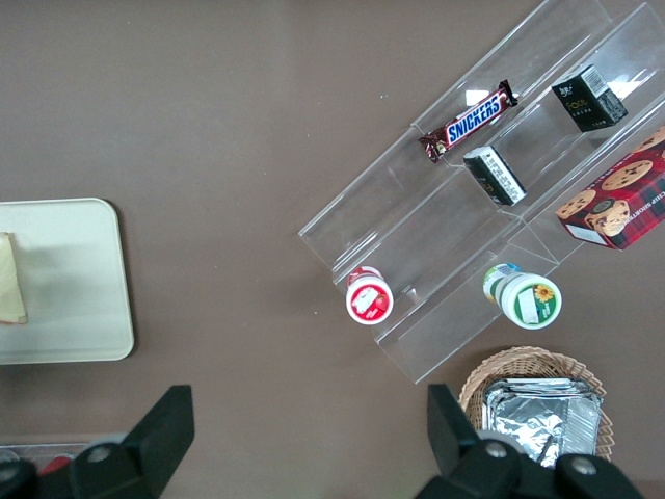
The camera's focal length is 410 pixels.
**distance from camera to the tray at 72,281? Give it in mm. Use a full sentence.**
The distance from the camera to the tray at 72,281 comes out to 649 millimetres.

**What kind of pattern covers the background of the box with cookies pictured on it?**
It has a red and black plaid pattern.

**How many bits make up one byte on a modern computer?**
Eight bits

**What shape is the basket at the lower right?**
Round

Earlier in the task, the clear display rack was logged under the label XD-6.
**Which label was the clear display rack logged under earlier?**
The clear display rack was logged under the label XD-6.

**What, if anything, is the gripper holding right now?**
Nothing

